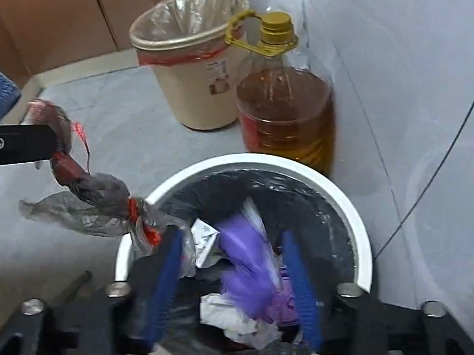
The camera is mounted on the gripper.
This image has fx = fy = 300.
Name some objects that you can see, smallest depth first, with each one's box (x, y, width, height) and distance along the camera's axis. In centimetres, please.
crumpled white tissue: [200, 294, 81, 56]; 32.3 cm
oil bottle: [226, 10, 109, 165]; 44.0 cm

